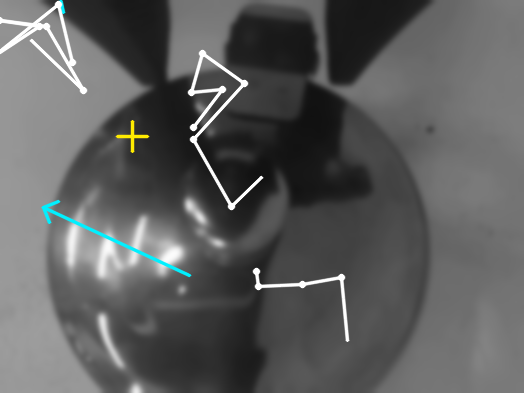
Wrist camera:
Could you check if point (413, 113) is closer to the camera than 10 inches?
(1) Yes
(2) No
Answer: 1
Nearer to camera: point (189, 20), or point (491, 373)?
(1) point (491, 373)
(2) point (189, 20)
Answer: 1
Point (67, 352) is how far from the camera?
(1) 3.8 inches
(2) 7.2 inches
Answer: 2
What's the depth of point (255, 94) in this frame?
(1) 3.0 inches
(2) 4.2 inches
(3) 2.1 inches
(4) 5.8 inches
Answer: 2
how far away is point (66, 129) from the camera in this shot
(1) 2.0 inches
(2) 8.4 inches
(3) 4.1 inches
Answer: 2
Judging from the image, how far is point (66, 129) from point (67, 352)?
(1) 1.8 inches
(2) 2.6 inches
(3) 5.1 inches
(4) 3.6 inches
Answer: 4
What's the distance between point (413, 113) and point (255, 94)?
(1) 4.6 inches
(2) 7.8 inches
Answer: 1
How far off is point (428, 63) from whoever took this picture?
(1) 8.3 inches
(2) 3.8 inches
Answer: 1
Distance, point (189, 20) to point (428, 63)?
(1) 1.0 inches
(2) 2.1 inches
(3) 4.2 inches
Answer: 3
